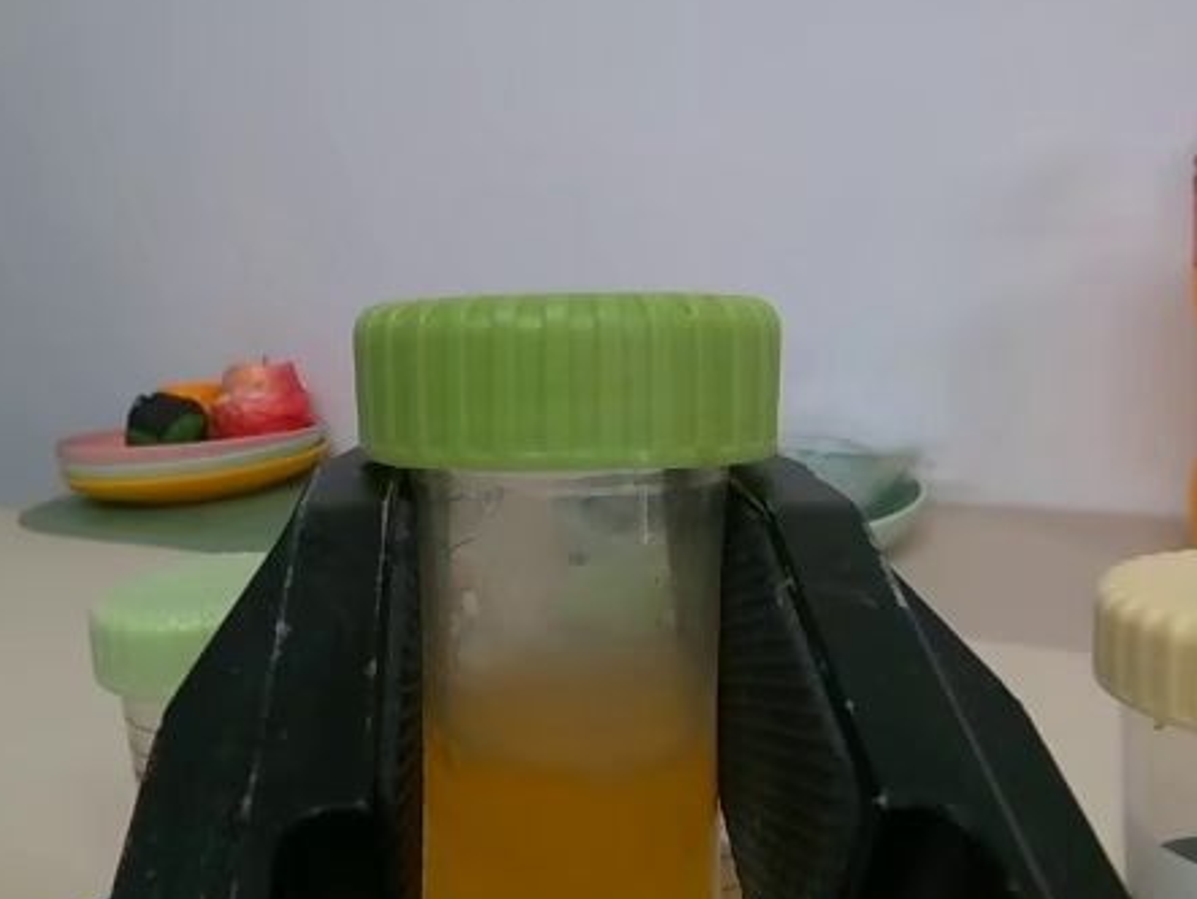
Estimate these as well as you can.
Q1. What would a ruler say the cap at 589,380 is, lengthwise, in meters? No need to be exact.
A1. 0.03 meters

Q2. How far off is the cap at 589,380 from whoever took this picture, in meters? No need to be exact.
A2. 0.07 meters

